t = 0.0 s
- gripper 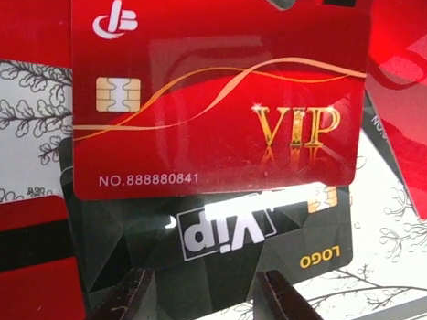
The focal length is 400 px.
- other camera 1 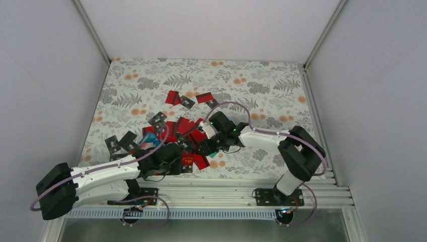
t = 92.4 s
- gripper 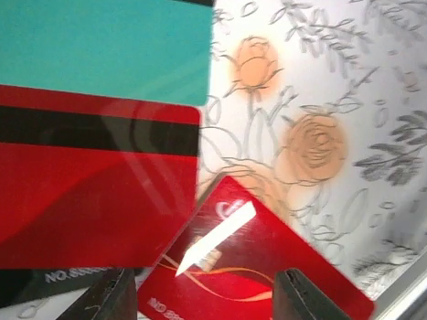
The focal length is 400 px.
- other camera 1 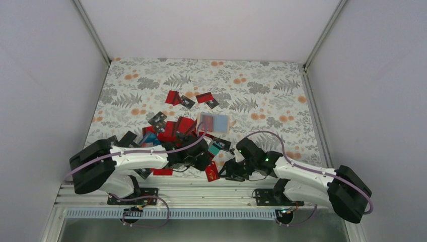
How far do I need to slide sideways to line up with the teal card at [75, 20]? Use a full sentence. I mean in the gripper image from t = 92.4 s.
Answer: I need to move sideways to line up with the teal card at [75, 20], and the move is 4.2 cm left.
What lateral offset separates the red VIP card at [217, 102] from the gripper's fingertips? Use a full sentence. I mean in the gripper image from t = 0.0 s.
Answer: Taken left-right from the claw, the red VIP card at [217, 102] is located 0.3 cm right.
